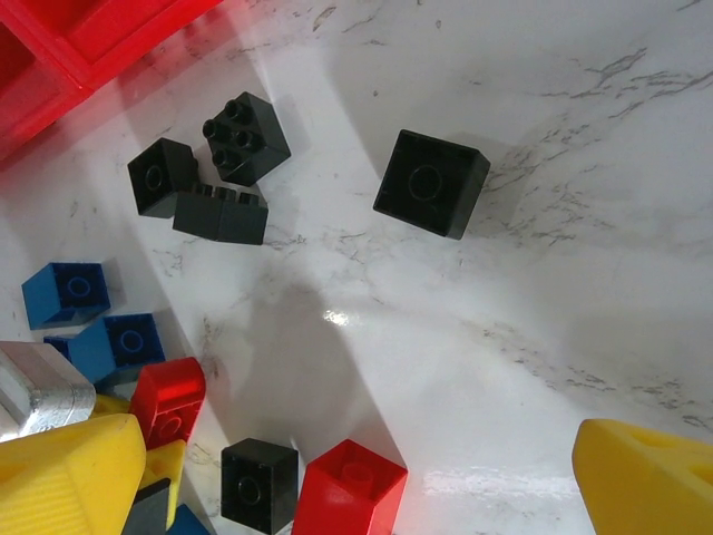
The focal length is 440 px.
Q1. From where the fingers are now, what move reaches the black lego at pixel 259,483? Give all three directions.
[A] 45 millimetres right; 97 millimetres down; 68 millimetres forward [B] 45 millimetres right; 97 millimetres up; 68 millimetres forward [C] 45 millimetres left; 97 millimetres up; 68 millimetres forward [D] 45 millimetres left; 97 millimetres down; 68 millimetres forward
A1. D

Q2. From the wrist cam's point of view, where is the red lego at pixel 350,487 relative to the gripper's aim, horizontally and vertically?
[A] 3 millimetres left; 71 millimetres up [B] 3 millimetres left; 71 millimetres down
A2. B

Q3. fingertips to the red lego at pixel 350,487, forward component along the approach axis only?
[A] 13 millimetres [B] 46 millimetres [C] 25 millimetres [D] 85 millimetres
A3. B

